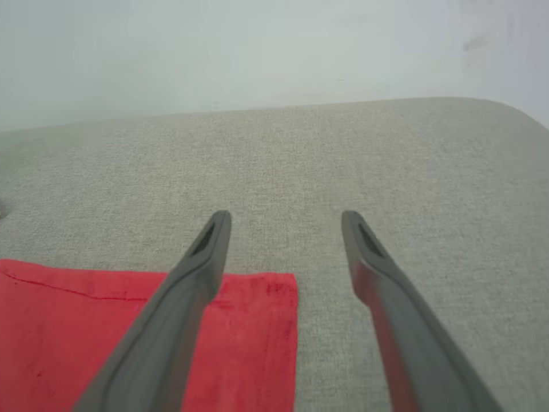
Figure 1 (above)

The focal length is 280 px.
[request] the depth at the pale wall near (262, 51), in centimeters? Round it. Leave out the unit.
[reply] 47
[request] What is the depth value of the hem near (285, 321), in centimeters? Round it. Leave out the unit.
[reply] 16
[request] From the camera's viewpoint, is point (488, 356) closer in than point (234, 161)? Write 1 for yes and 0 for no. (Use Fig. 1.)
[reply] 1
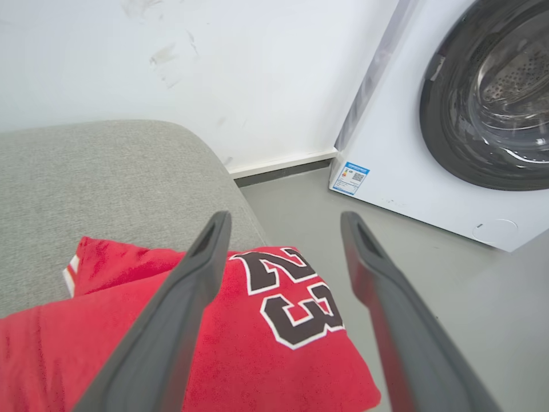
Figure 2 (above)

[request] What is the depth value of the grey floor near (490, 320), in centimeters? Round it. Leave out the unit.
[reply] 73
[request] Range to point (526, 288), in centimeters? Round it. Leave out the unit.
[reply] 82
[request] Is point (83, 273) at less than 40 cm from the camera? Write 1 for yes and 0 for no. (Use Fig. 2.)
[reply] 1
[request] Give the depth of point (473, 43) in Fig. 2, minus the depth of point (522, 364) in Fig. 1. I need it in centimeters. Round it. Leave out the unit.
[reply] 32
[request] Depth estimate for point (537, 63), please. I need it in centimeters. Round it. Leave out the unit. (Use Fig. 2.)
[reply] 47
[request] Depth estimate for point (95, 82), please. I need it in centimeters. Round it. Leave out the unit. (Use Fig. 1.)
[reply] 51
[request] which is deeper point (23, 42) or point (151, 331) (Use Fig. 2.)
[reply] point (23, 42)
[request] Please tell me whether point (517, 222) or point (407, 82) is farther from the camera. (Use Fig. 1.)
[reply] point (407, 82)
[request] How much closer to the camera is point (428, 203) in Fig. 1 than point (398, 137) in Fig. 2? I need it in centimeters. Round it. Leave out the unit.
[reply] 44
